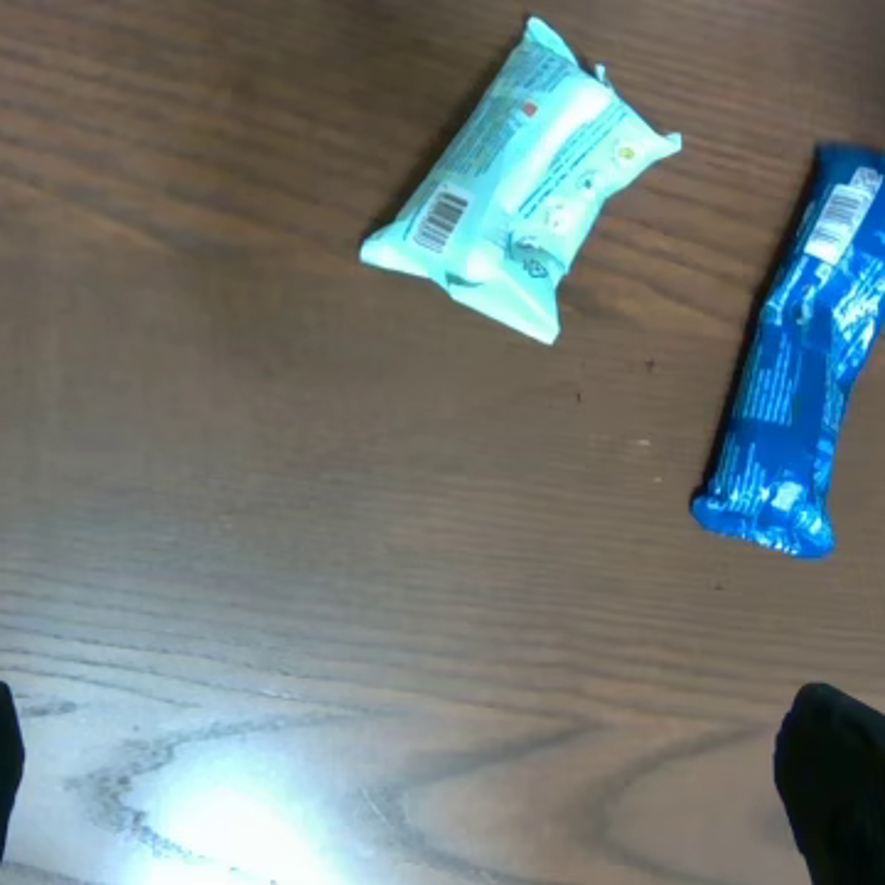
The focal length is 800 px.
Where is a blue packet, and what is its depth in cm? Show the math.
Position in the image: (876, 200)
Edges: (757, 322), (866, 360)
Span in the image = √((866 - 757)² + (360 - 322)²) = 115 px
Real span ≈ 5.1 cm
Depth = focal length · real span / span in the image = 800 · 5.1 / 115 = 35.5 cm
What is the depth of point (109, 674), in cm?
31.2
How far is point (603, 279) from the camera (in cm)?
35.7
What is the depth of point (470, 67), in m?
0.345
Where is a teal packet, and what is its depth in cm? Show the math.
Position in the image: (554, 146)
Edges: (455, 297), (611, 86)
Span in the image = √((611 - 455)² + (297 - 86)²) = 262 px
Real span ≈ 10.5 cm
Depth = focal length · real span / span in the image = 800 · 10.5 / 262 = 32.1 cm
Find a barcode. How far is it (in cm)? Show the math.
Position in the image: (441, 220)
Edges: (428, 246), (454, 193)
Span in the image = √((454 - 428)² + (246 - 193)²) = 59 px
Real span ≈ 2.3 cm
Depth = focal length · real span / span in the image = 800 · 2.3 / 59 = 31.2 cm
